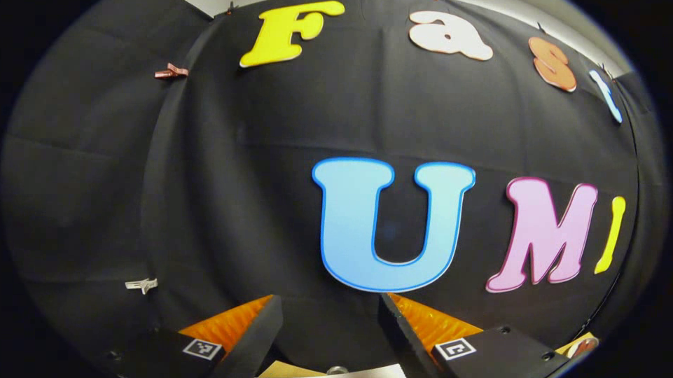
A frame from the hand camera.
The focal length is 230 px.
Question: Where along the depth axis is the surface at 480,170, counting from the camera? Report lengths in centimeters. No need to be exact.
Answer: Roughly 39 centimeters from the viewpoint.

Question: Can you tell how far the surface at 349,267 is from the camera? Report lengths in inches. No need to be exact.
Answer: The camera is 17 inches from the surface at 349,267.

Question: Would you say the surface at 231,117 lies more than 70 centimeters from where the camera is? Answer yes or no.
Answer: No

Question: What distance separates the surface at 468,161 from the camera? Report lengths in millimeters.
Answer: 396 millimeters, roughly.

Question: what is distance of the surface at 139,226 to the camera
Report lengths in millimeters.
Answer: It's roughly 443 millimeters from the lens.

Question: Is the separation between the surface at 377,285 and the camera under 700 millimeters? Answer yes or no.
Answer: Yes

